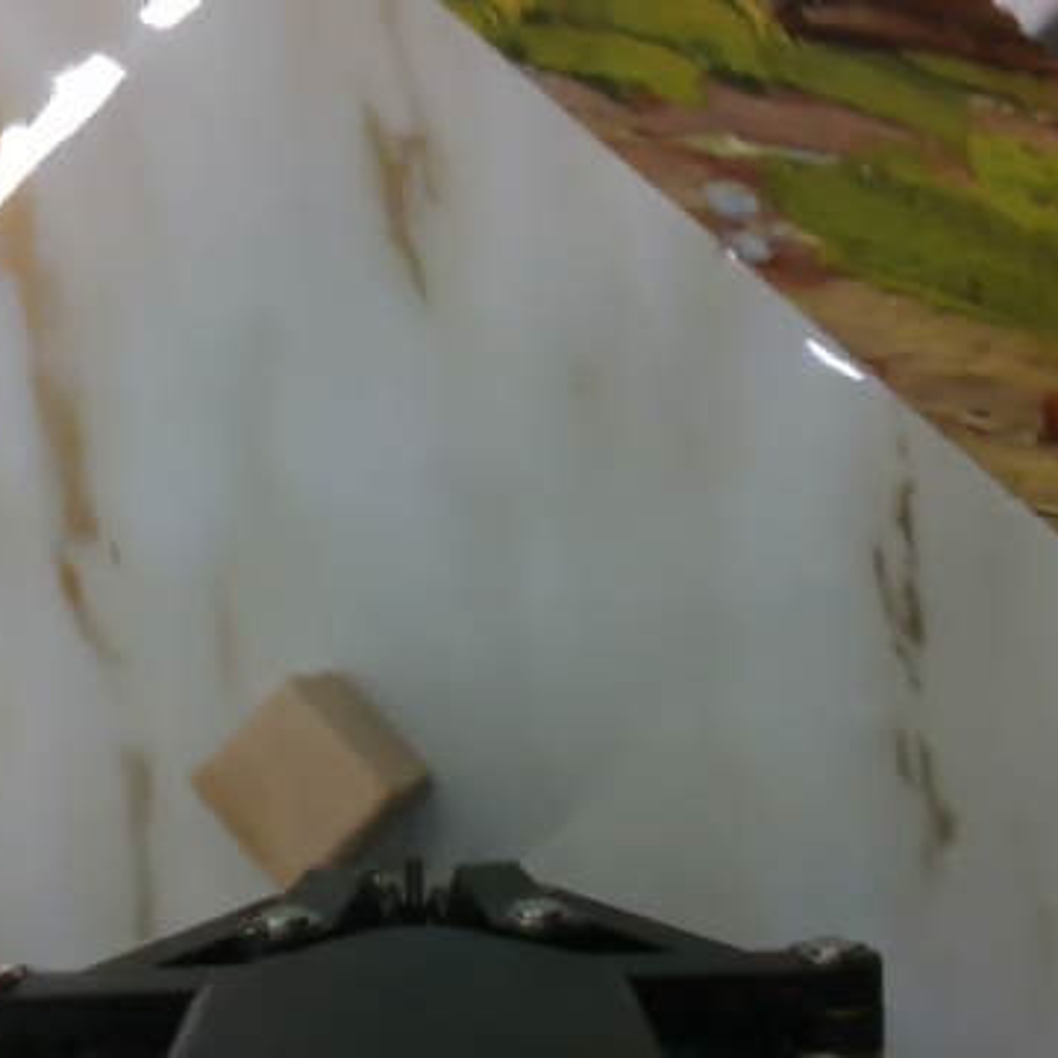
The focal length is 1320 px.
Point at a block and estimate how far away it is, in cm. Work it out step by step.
Pixel: (312, 777)
Endpoints: (240, 845), (376, 715)
Apparent size = √((376 − 240)² + (845 − 715)²) = 188 px
Actual size ≈ 3.8 cm
Distance = focal length × actual size ÷ apparent size = 1320 × 3.8 ÷ 188 = 26.7 cm
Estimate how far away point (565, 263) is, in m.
0.28
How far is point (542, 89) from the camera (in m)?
0.29
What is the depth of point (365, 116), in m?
0.29
